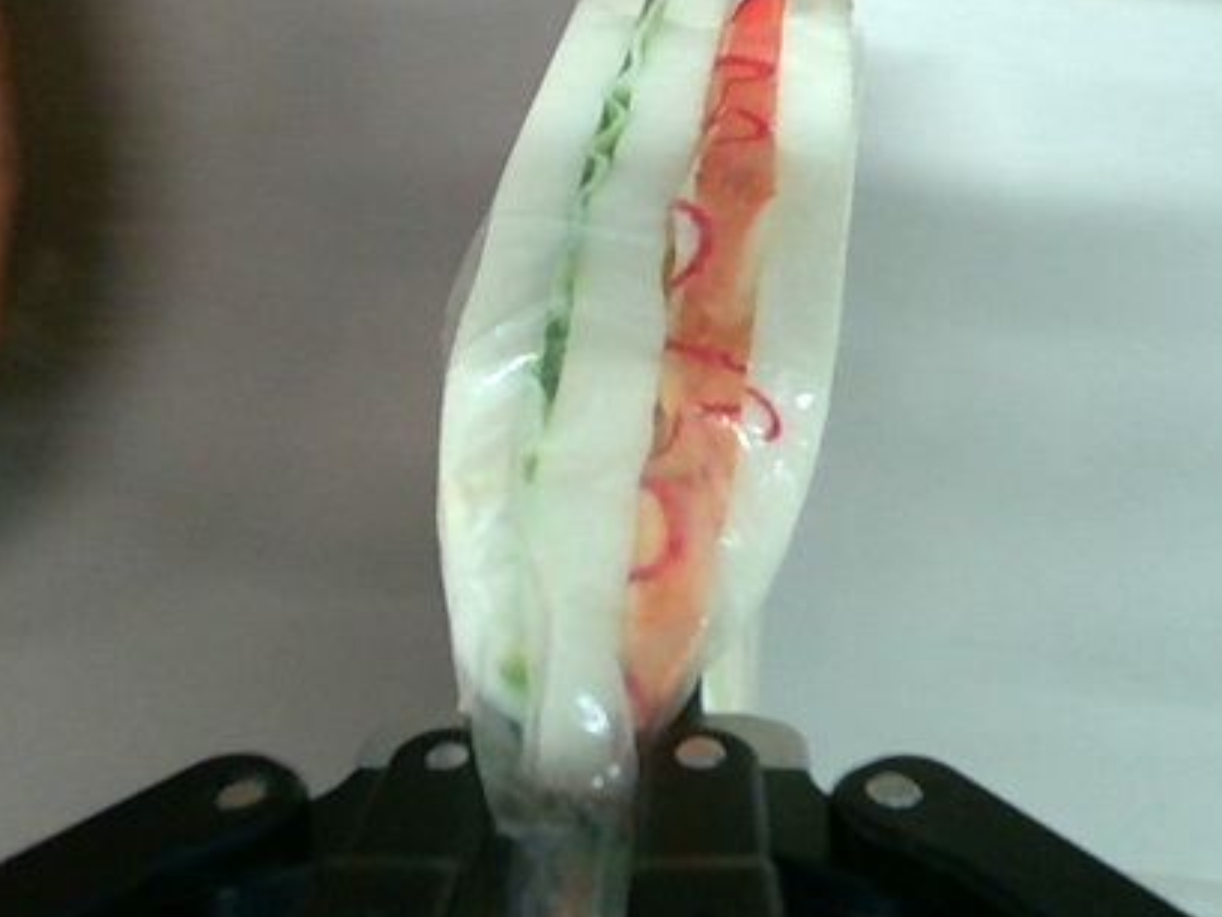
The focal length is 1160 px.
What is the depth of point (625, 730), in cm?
12.7
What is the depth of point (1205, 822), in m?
0.320
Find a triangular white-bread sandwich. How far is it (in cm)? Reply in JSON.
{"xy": [643, 428], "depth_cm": 14.0}
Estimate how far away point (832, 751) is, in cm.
32.2
